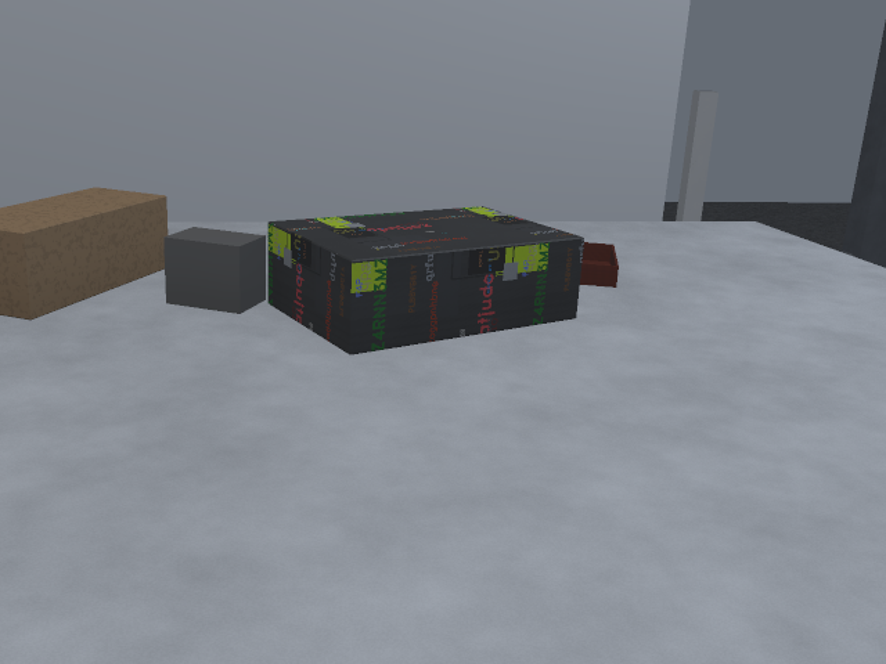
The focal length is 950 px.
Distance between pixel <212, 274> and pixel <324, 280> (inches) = 4
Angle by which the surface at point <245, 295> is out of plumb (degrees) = 0
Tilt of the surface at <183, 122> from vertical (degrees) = 0
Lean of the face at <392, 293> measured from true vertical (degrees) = 0
